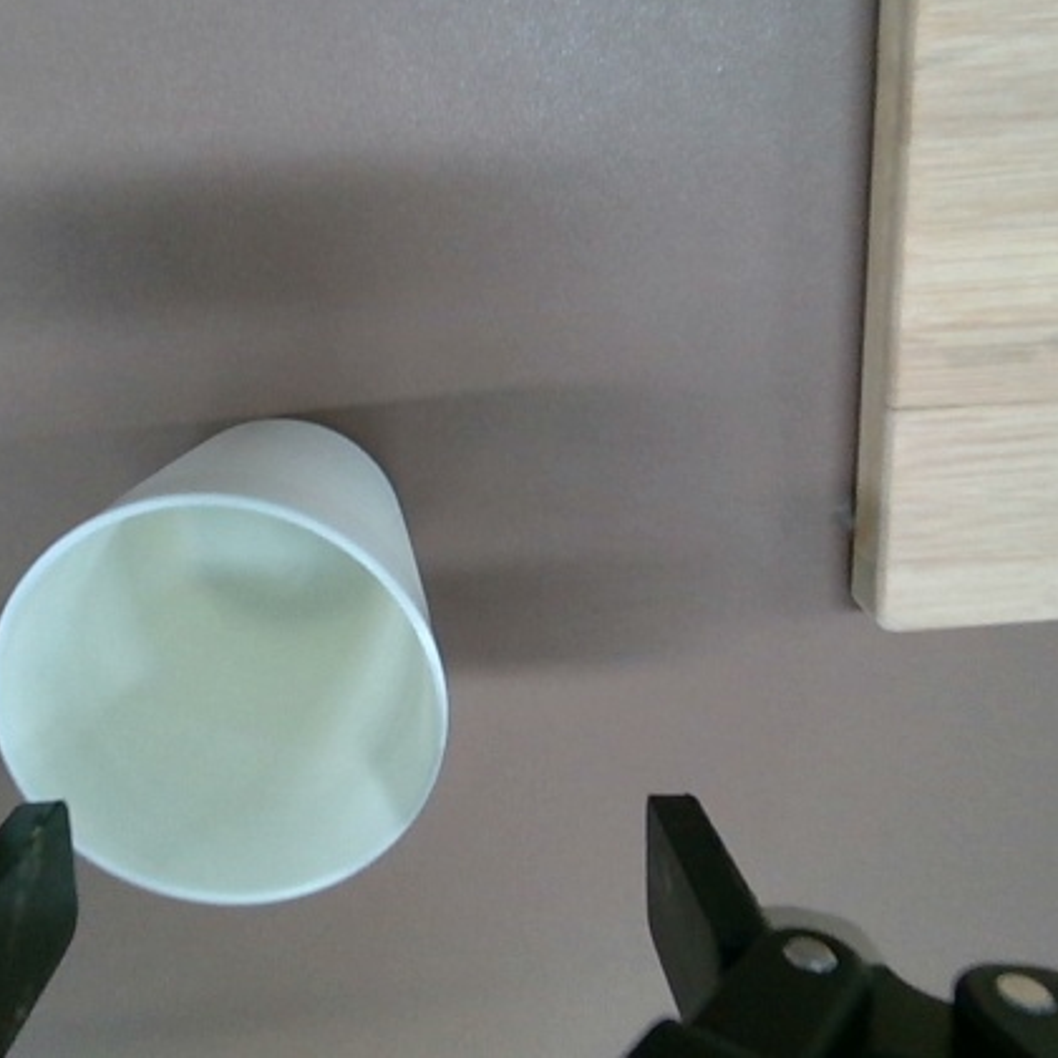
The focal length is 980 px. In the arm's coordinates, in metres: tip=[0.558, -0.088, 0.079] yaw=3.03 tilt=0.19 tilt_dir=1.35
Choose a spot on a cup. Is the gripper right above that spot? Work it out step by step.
Cup: at (212, 668)
Spot straight below the gripper: (372, 691)
Offset right in the picture ≈ -0.037 m
Offset up in the picture ≈ -0.004 m
Picture right, in the arm's axes = (cos(yaw), sin(yaw)) = (cos(3.03), sin(3.03)) = (-0.994, 0.111)
Picture up, in the arm's axes = (-sin(yaw), cos(yaw)) = (-0.111, -0.994)
Move = offset right × picture right + offset up × picture up = -0.037 × (-0.994, 0.111) + (-0.004) × (-0.111, -0.994) = (0.037, 0.000) m
Target = tip + move = (0.558, -0.088) + (0.037, 0.000) = (0.595, -0.088) m
Length of the move = √(0.037² + 0.000²) = 0.037 m
Lined up (within 0.02 m)? 0.037 ≥ 0.02, so no
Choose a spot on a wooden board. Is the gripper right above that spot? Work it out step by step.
Wooden board: at (1049, 164)
Spot straight below the gripper: (372, 691)
Offset right in the picture ≈ 0.138 m
Offset up in the picture ≈ 0.102 m
Picture right, in the arm's axes = (cos(yaw), sin(yaw)) = (cos(3.03), sin(3.03)) = (-0.994, 0.111)
Picture up, in the arm's axes = (-sin(yaw), cos(yaw)) = (-0.111, -0.994)
Move = offset right × picture right + offset up × picture up = 0.138 × (-0.994, 0.111) + 0.102 × (-0.111, -0.994) = (-0.148, -0.086) m
Target = tip + move = (0.558, -0.088) + (-0.148, -0.086) = (0.410, -0.174) m
Length of the move = √((-0.148)² + (-0.086)²) = 0.171 m
Lined up (within 0.02 m)? 0.171 ≥ 0.02, so no
